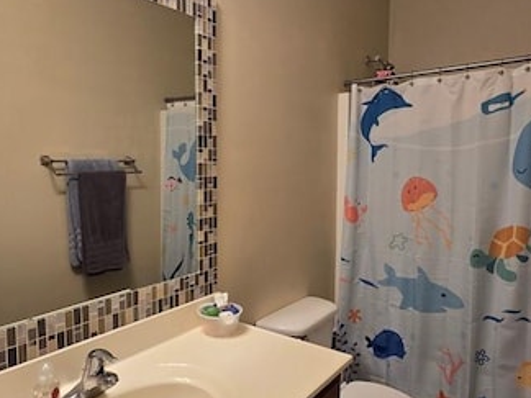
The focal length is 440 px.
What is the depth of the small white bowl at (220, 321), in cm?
143.8
